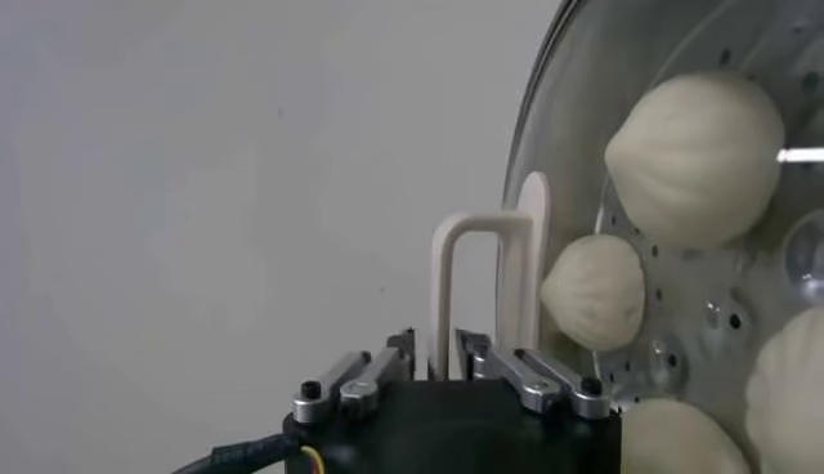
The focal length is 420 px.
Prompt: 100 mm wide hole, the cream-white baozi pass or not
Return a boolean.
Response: true

